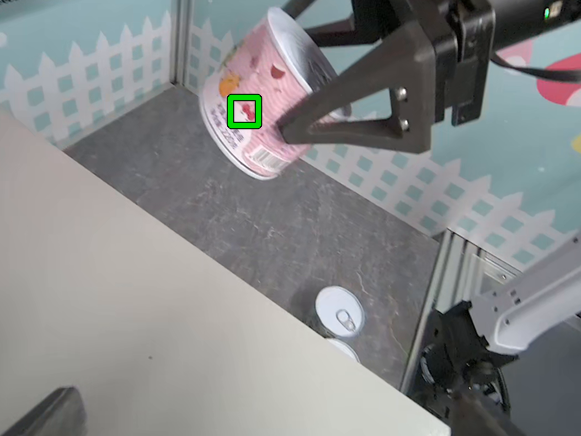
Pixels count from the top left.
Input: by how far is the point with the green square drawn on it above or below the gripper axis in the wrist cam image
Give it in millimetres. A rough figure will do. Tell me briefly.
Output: 36 mm up.
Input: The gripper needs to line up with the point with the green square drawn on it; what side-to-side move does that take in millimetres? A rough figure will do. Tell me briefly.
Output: From here, 8 mm left.
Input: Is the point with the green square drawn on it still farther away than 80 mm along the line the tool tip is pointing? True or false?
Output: true
